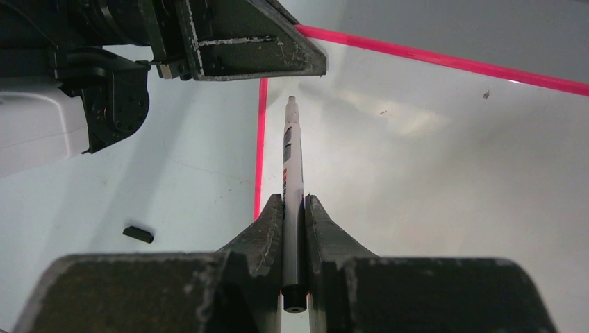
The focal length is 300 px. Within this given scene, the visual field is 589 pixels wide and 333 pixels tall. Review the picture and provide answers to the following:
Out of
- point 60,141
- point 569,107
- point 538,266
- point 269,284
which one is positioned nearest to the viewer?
point 269,284

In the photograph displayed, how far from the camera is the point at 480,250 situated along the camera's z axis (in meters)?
0.236

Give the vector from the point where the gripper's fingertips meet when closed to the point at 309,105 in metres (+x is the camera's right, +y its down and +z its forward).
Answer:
(0.009, -0.059, 0.051)

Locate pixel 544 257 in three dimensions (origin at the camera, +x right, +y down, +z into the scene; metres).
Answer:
(0.192, 0.070, 0.229)

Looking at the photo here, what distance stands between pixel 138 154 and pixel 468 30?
51.6 centimetres

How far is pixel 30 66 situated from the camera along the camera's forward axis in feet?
0.619

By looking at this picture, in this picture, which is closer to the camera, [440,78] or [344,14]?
[440,78]

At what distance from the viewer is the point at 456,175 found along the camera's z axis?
0.201m

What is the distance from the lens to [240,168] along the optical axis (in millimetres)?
423

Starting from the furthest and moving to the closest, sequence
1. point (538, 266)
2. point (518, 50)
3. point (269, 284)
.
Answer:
point (518, 50), point (538, 266), point (269, 284)

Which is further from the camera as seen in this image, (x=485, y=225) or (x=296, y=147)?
(x=485, y=225)

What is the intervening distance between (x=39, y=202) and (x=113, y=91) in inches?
13.36

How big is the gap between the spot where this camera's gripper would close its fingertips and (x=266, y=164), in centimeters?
8.5

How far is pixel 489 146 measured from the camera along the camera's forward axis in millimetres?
185

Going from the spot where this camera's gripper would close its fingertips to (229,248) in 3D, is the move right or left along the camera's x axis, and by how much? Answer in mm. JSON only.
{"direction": "left", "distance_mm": 18}

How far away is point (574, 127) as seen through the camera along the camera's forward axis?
0.551 ft

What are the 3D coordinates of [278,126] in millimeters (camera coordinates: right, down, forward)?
(-13, -29, 213)

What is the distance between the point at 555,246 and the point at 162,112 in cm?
47.6

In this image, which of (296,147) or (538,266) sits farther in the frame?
(538,266)

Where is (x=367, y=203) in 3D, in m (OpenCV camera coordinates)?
(0.054, 0.028, 0.230)

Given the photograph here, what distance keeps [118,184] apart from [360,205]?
0.372 m

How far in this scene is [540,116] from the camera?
0.169m

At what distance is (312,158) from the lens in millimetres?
217

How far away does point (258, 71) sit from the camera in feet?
0.644

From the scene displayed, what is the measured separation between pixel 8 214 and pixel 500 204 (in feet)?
2.047

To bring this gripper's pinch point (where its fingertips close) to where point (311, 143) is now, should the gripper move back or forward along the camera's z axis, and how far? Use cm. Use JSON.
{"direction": "forward", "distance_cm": 6.2}

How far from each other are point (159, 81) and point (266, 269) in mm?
466
